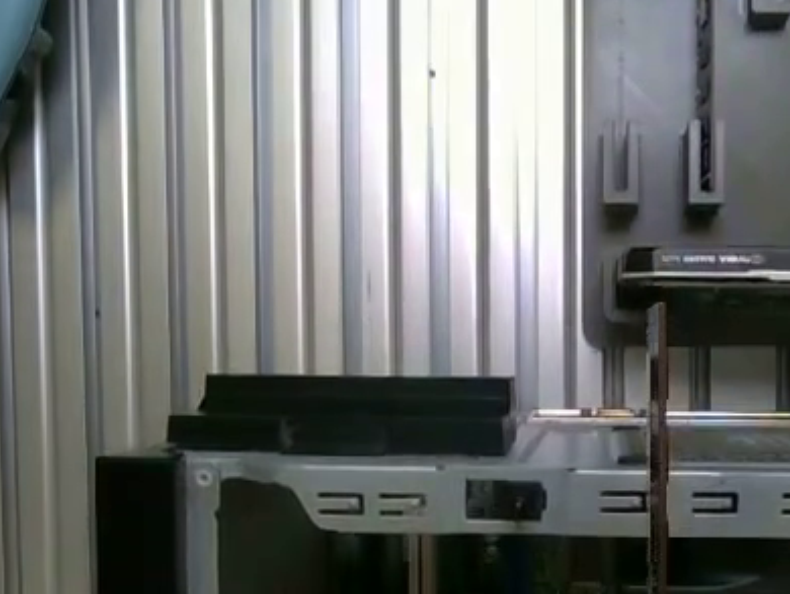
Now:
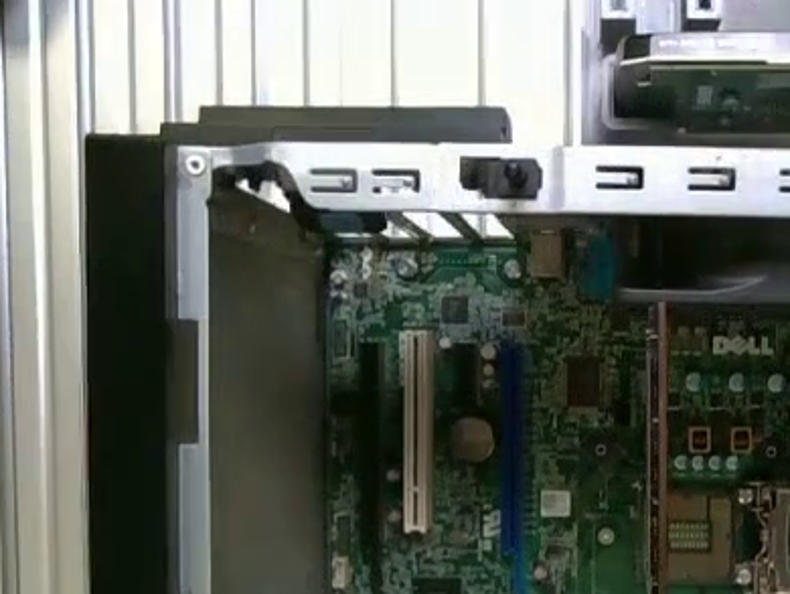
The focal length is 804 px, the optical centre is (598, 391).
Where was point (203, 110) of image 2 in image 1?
[209, 379]
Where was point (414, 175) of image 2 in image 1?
[419, 498]
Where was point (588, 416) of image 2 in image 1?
[590, 590]
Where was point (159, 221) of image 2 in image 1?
[168, 538]
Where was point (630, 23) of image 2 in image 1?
[632, 209]
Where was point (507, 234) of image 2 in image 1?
hidden
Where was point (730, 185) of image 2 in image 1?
[732, 508]
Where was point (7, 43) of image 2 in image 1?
[11, 215]
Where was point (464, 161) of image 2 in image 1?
[470, 483]
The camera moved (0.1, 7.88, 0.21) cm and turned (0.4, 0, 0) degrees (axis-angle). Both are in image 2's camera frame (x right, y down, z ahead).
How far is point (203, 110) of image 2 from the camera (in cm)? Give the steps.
In image 1: (209, 379)
Lens distortion: small
Without the rotation = (209, 379) rotated by (-0.4, 0, 0) degrees = (209, 385)
Shift in y = 385 - 110 = 275 px
Pixels from centre = 385 - 391 = -6 px
Depth = (focal length · move down - pixels from centre · move ahead) / shift = (804 · 7.88 - (-6) · 0.21) / 275 = (6335.52 - (-1.26)) / 275 = 6336.78 / 275 = 23.0 cm
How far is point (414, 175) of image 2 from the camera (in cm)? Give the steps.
In image 1: (419, 498)
Lens distortion: small
Without the rotation = (419, 498) rotated by (-0.4, 0, 0) degrees = (419, 504)
Shift in y = 504 - 175 = 329 px
Pixels from centre = 504 - 391 = 113 px
Depth = (focal length · move down - pixels from centre · move ahead) / shift = (804 · 7.88 - 113 · 0.21) / 329 = (6335.52 - 23.73) / 329 = 6311.79 / 329 = 19.2 cm
